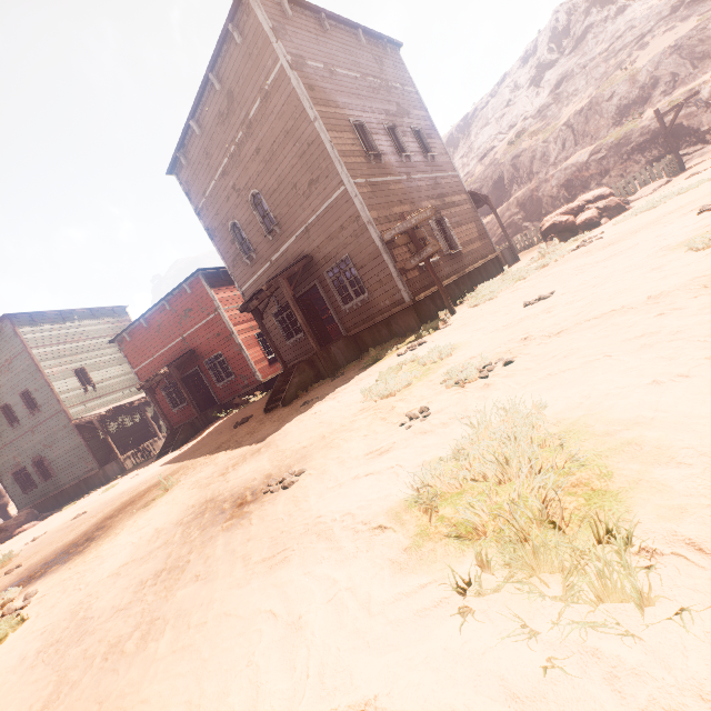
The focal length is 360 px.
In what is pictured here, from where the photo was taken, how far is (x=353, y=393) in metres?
7.19

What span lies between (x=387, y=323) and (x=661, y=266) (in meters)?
7.92

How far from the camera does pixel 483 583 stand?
1515 millimetres

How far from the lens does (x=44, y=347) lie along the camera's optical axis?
69.9 feet

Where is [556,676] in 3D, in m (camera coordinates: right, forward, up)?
(0.61, 1.08, -0.98)

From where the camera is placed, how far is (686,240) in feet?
17.4

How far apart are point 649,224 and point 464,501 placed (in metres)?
9.22

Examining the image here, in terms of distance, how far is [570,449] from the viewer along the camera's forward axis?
6.79 ft

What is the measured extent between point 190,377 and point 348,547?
20.1 m

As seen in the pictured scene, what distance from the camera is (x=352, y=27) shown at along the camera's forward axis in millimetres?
13445

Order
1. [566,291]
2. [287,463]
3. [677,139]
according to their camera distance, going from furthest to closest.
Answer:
1. [677,139]
2. [566,291]
3. [287,463]

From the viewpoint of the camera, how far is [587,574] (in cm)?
120

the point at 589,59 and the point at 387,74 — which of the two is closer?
the point at 387,74

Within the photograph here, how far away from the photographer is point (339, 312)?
1305cm

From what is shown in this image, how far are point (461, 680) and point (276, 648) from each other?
1033 millimetres

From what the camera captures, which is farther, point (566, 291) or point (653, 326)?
point (566, 291)

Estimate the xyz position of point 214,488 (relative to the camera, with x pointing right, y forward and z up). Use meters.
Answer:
(-2.23, 5.64, -2.11)

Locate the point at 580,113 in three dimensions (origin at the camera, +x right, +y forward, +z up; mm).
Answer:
(16107, 25453, 17300)

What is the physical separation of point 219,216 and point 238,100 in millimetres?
4501

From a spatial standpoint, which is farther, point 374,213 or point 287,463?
point 374,213

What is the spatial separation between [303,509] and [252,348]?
15.8m

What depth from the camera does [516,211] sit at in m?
24.9

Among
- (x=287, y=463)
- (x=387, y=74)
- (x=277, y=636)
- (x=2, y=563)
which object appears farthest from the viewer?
(x=387, y=74)
